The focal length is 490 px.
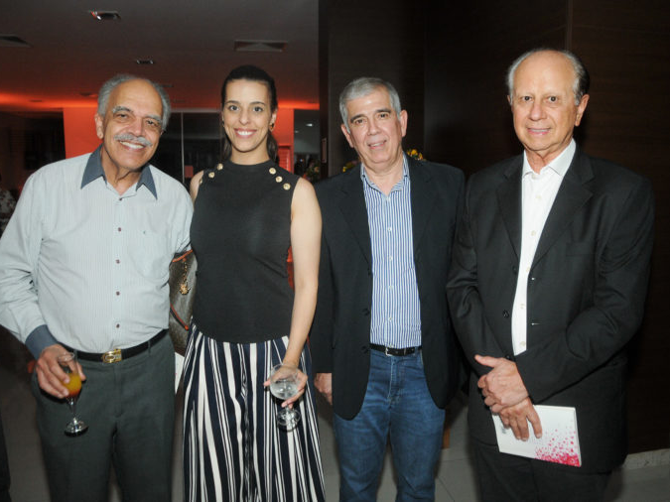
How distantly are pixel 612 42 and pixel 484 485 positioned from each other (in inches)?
89.3

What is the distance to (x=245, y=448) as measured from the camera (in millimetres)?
1775

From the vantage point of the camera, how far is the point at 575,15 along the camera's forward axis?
2.49m

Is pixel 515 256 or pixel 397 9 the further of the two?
pixel 397 9

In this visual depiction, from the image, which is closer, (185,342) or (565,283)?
(565,283)

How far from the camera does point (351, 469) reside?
6.58ft

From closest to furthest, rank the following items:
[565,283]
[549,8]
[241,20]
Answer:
[565,283], [549,8], [241,20]

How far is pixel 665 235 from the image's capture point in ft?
9.00

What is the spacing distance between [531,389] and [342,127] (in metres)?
1.28

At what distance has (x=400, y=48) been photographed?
4.44 m

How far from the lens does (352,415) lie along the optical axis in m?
1.95

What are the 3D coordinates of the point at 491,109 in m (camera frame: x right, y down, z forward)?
(1.08, -0.97, 3.36)

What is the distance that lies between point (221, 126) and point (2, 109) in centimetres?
1691

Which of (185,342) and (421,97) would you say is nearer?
(185,342)

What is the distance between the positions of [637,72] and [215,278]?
2443 millimetres

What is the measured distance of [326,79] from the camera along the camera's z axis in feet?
14.8

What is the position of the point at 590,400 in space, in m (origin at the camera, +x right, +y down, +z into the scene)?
(0.81, 0.47, 1.55)

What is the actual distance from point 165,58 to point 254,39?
2.11 meters

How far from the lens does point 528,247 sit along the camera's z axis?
1.59 meters

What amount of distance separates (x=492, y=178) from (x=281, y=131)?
1427cm

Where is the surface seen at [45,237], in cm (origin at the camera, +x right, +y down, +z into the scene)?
(-102, -5, 171)

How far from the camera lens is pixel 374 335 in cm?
193

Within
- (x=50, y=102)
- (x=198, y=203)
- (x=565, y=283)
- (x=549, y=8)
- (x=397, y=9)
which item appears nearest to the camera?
(x=565, y=283)
